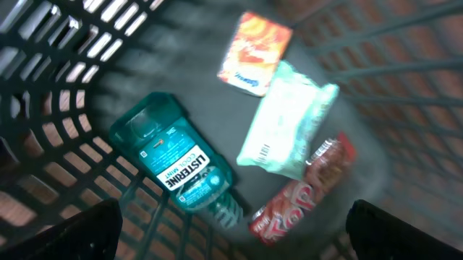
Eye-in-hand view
In the camera image, which way does the gripper travel when it goes straight from the teal mouthwash bottle at x=153, y=134 over to the orange packet at x=262, y=36: right or left?
Right
To drag the teal mouthwash bottle at x=153, y=134 toward the centre of the photo, which way should it be pulled, right or left?
Right
